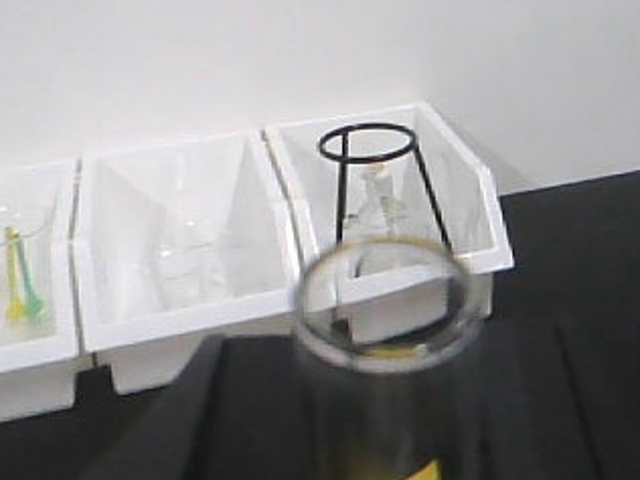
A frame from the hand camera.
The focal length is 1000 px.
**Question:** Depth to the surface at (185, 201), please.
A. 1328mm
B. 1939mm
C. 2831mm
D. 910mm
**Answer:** D

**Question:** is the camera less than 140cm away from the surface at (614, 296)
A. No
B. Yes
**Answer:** B

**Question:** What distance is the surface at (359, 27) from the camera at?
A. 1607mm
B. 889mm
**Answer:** B

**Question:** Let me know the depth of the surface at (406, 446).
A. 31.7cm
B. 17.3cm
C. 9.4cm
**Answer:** C

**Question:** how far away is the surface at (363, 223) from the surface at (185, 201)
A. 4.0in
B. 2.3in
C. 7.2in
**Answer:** C

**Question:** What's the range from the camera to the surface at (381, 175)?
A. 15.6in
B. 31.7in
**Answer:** B

